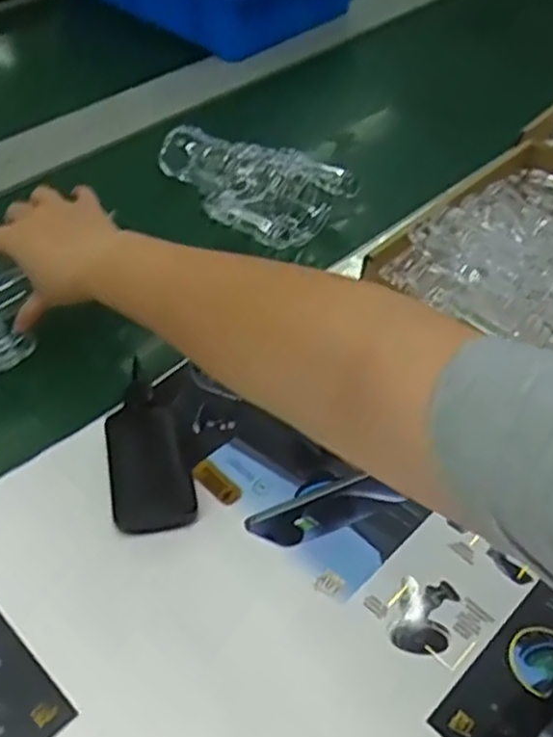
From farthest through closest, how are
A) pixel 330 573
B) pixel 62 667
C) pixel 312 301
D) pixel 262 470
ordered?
pixel 262 470
pixel 330 573
pixel 62 667
pixel 312 301

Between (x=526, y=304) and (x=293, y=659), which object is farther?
(x=526, y=304)

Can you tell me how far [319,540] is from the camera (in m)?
0.483

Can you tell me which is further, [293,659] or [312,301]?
[293,659]

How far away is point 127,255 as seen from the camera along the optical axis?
17.61 inches

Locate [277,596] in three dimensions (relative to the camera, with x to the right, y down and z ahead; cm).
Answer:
(0.1, 14.3, 45.3)

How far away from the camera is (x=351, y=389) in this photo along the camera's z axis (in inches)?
13.66

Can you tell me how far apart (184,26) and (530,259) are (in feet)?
1.969

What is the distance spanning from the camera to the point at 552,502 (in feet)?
0.907

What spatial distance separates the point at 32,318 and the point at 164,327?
0.162 metres

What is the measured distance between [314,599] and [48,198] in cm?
35.9

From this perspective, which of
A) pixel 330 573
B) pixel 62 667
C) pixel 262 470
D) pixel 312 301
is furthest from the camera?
pixel 262 470

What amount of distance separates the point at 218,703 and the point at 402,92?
1131 millimetres

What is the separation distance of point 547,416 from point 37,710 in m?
0.315

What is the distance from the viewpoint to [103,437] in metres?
0.505

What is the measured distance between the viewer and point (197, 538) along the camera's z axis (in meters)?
0.476

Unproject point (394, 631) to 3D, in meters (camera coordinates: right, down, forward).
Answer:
(0.072, 0.162, 0.446)

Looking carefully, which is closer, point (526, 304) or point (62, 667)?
point (62, 667)

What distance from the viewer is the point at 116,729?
39.4 cm

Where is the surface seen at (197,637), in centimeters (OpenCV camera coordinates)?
(-4.8, 16.3, 43.5)

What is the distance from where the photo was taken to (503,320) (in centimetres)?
54.7

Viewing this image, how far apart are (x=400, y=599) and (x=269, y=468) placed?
0.126 meters

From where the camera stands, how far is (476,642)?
44.6cm
